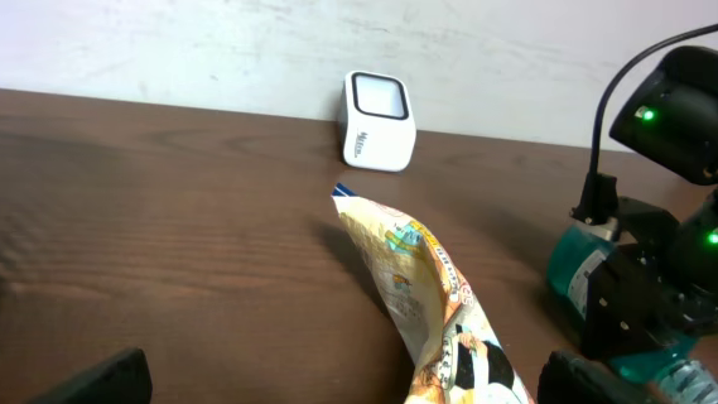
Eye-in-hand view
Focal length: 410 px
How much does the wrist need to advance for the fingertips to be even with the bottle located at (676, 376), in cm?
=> Roughly 13.6 centimetres ahead of the tips.
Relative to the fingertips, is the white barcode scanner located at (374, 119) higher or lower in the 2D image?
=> The white barcode scanner located at (374, 119) is higher in the 2D image.
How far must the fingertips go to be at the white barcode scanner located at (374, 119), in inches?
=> Something like 16.9 inches.
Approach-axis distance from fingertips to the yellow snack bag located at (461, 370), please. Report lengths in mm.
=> 88 millimetres.
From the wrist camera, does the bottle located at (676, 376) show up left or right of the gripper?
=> I'd say right.
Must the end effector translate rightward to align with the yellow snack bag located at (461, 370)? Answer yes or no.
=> Yes
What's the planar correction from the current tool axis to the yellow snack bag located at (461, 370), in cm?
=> Go 6.3 centimetres right and 8.9 centimetres down.
